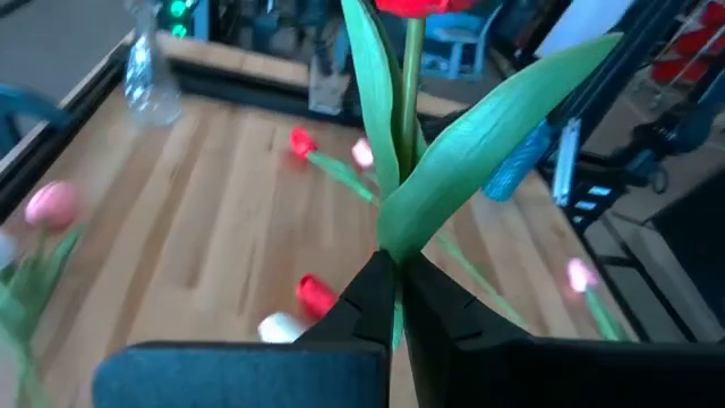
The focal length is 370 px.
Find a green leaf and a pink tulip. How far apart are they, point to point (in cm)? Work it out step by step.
Green leaf: pixel (471, 146), depth ≈ 9.2 cm
Pink tulip: pixel (51, 209), depth ≈ 34.1 cm
Difference in the image plane ≈ 32.2 cm
Depth difference = 34.1 - 9.2 = 24.9 cm
Distance = √(difference in the image plane² + depth difference²) = √(32.2² + 24.9²) = 40.7 cm
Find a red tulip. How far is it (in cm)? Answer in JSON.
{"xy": [303, 143], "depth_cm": 52.2}
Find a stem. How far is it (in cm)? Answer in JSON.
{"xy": [409, 149], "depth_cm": 10.6}
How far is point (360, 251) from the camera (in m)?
0.446
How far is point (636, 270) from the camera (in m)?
2.019
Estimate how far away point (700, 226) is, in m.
2.064
